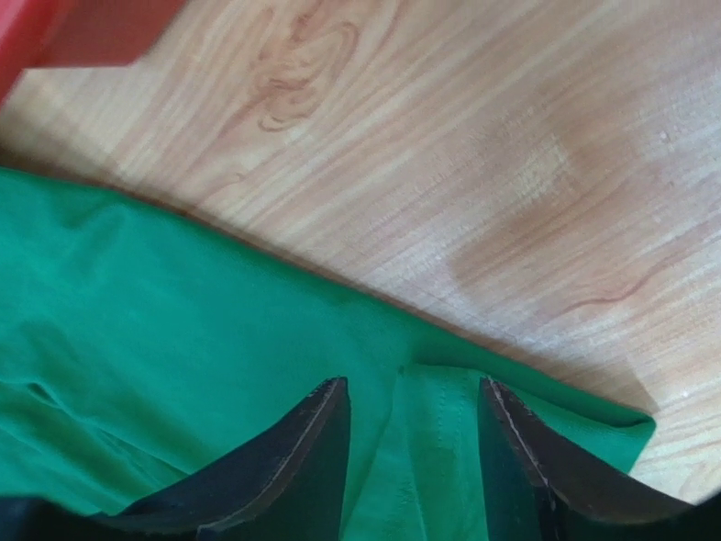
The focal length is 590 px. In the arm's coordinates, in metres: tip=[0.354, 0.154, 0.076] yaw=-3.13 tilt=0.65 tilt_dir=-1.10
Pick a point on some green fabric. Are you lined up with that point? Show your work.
Green fabric: pixel (76, 343)
Where the gripper would land, going straight down: (469, 327)
Offset right in the image ~ -0.162 m
Offset up in the image ~ -0.017 m
Image right, in the arm's axes = (cos(yaw), sin(yaw)) = (cos(-3.13), sin(-3.13)) = (-1.000, -0.012)
Image up, in the arm's axes = (-sin(yaw), cos(yaw)) = (0.012, -1.000)
Move = offset right * image right + offset up * image up = -0.162 * (-1.000, -0.012) + (-0.017) * (0.012, -1.000) = (0.162, 0.019) m
Goal = tip + move = (0.354, 0.154) + (0.162, 0.019) = (0.516, 0.173) m
Length of the move = sqrt(0.162**2 + 0.019**2) = 0.163 m
Lined up (within 0.02 m)? 0.163 >= 0.02, so no
